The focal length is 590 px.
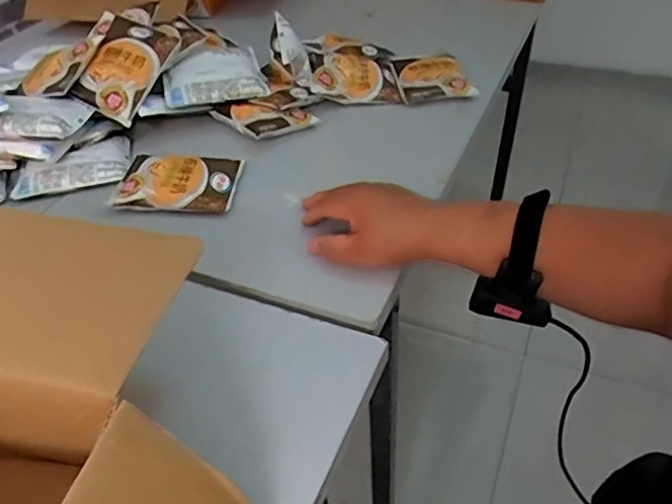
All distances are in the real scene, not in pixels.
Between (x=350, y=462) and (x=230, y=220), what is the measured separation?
0.66m

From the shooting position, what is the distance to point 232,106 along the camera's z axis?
0.77 metres

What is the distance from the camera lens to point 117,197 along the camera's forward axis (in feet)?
2.11

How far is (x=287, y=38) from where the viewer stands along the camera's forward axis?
2.574ft

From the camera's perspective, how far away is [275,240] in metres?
0.60

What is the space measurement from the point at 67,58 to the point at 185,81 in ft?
0.49

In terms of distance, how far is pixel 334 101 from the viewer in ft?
2.67

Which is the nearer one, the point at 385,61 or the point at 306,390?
the point at 306,390

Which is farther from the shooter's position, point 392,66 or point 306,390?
point 392,66

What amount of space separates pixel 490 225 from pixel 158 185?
364 mm

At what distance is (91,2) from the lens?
1.07m

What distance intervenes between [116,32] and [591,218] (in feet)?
2.00

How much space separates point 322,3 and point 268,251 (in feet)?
2.40

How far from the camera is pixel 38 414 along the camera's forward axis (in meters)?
0.37

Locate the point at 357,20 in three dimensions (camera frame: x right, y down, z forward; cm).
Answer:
(4.1, -43.9, 112.5)

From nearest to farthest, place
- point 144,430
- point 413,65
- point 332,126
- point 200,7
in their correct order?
point 144,430 < point 332,126 < point 413,65 < point 200,7

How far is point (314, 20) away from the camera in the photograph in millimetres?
1172

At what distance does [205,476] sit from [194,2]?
982 mm

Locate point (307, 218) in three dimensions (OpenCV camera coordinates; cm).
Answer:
(-2.9, -3.4, 60.1)

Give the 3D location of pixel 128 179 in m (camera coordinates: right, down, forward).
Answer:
(-0.232, -0.081, 0.663)

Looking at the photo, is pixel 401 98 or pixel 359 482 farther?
pixel 359 482

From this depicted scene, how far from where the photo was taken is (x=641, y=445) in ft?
3.08

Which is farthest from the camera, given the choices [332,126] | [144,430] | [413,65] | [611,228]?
[413,65]
